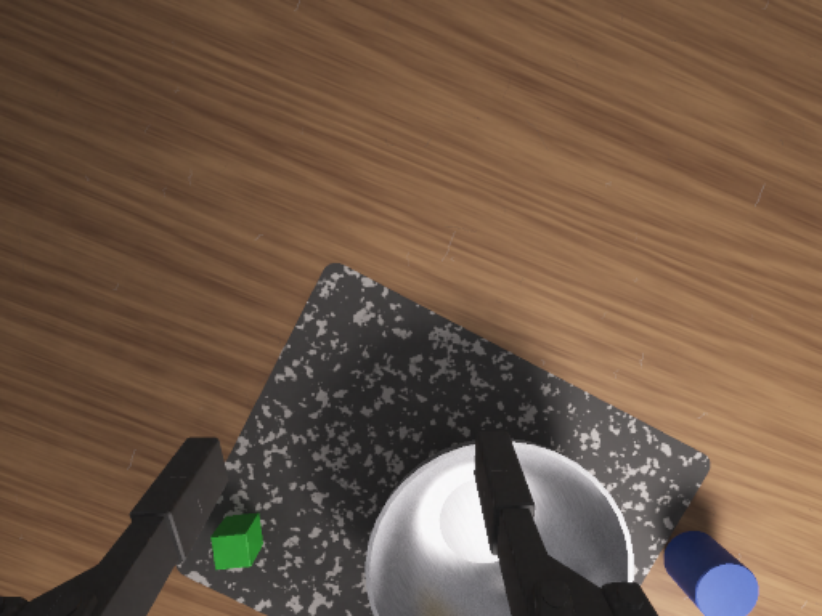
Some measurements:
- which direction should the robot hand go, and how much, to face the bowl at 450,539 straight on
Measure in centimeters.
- Right: 5.1 centimeters; down: 18.0 centimeters
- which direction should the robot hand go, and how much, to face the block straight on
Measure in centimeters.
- Left: 10.0 centimeters; down: 16.1 centimeters
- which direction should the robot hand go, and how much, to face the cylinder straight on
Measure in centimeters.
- Right: 22.5 centimeters; down: 17.6 centimeters
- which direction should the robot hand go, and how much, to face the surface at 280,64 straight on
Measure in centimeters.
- Left: 6.9 centimeters; up: 14.9 centimeters
